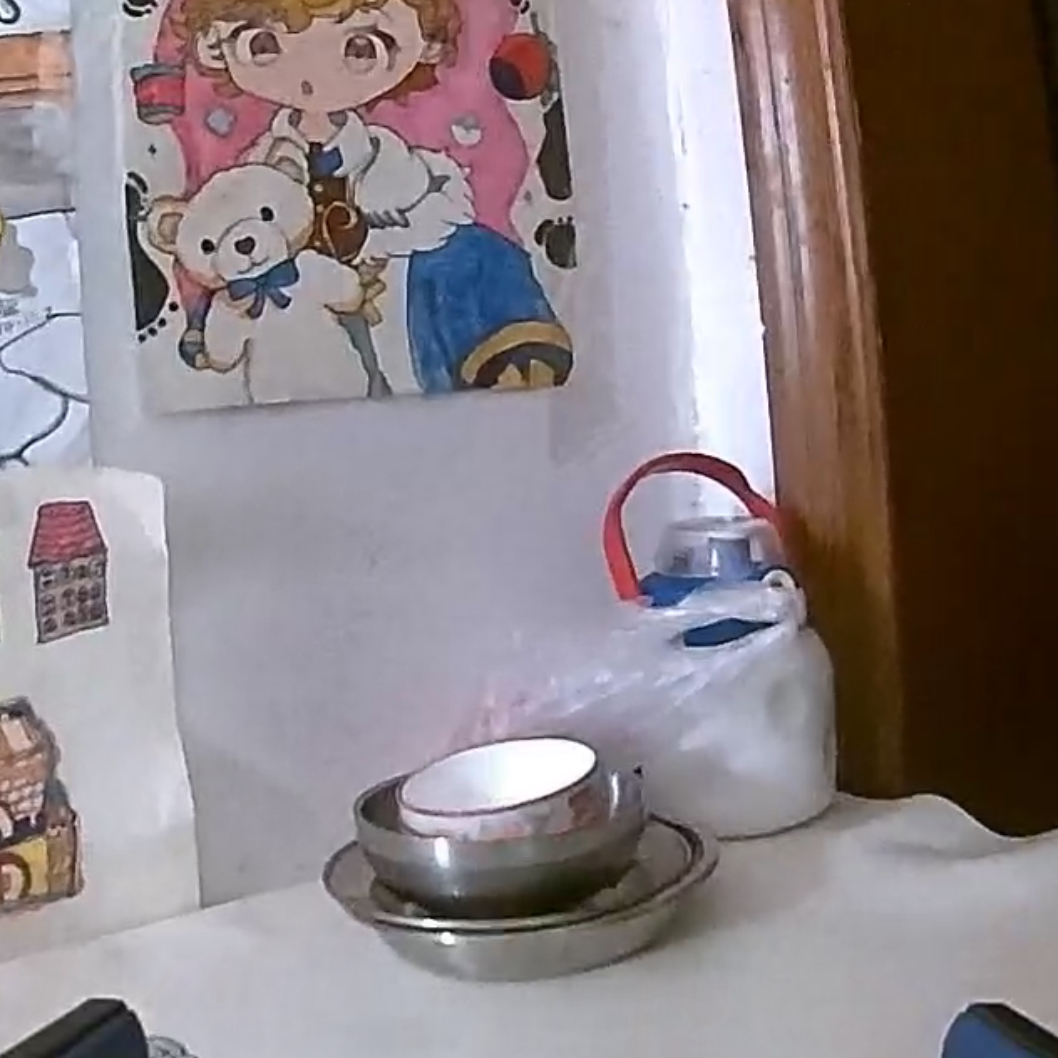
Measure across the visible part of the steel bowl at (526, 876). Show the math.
True size ≈ 11.5 cm
Edge pixels: (361, 851), (641, 842)
Size in pixels = sqrt((641 - 361)^2 + (851 - 842)^2) = 280 px
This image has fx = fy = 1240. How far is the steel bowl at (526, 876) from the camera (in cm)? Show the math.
Distance = focal length * true size / size in pixels = 1240 * 11.5 / 280 = 50.9 cm
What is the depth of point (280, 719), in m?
0.61
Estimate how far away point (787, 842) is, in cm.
61.0
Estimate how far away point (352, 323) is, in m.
0.61
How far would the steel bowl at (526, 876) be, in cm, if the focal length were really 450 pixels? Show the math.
Distance = focal length * true size / size in pixels = 450 * 11.5 / 280 = 18.5 cm
